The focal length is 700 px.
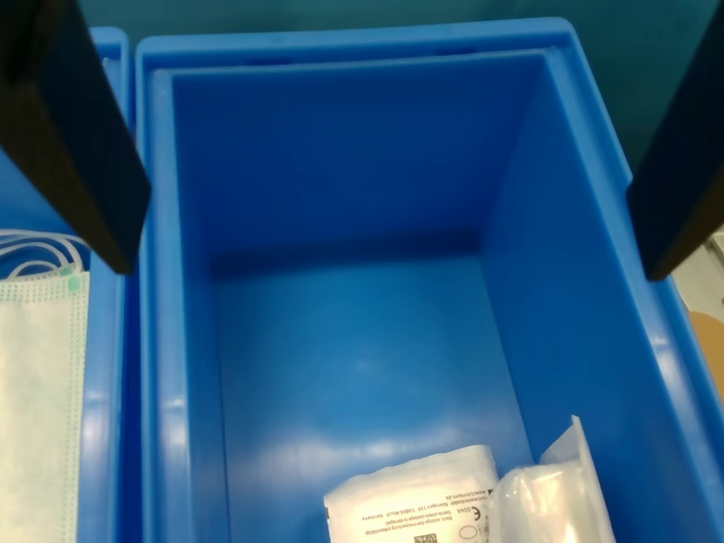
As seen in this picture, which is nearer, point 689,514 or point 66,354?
point 689,514

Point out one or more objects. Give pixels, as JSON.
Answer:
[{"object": "slightly see-through cotton packet", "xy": [556, 498]}]

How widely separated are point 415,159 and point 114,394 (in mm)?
162

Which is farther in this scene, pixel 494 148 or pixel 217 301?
pixel 217 301

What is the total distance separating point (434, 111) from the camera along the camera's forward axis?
0.270 metres

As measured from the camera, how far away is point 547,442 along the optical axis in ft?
0.924

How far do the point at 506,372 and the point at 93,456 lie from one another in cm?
19.3

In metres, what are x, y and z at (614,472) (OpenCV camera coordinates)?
(0.081, 0.065, 0.228)

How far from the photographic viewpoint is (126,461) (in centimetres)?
17.7

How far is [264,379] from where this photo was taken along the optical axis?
1.006 ft

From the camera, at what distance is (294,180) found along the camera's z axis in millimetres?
292

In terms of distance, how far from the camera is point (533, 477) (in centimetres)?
23.2

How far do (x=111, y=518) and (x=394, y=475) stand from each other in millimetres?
125

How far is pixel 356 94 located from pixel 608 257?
4.14 inches

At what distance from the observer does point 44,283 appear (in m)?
0.312

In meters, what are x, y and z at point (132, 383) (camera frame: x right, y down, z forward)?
(-0.061, 0.030, 0.187)

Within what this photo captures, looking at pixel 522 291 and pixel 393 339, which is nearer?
pixel 522 291

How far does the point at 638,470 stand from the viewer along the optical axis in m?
0.213
